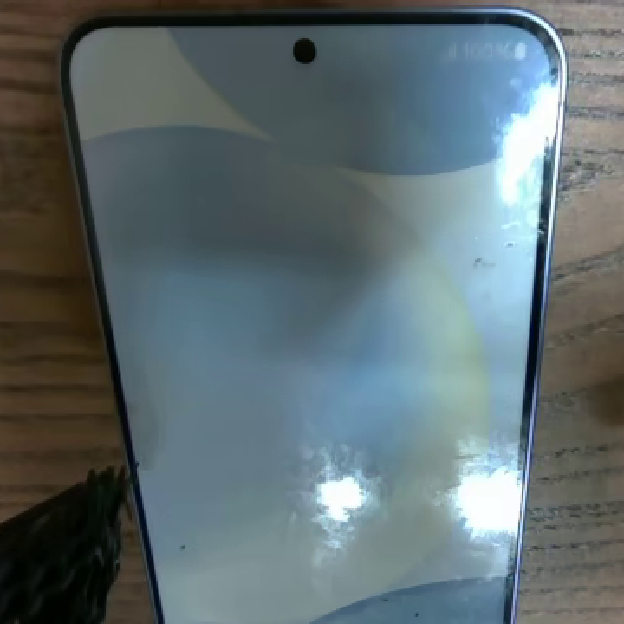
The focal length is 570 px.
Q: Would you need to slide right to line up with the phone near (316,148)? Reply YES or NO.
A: NO
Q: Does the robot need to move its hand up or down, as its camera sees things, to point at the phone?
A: Up
